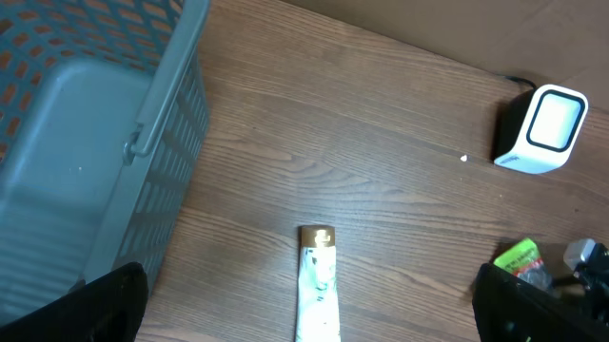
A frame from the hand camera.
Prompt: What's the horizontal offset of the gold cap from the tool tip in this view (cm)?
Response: 1.4 centimeters to the right.

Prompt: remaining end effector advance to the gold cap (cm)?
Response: 27.8 centimeters.

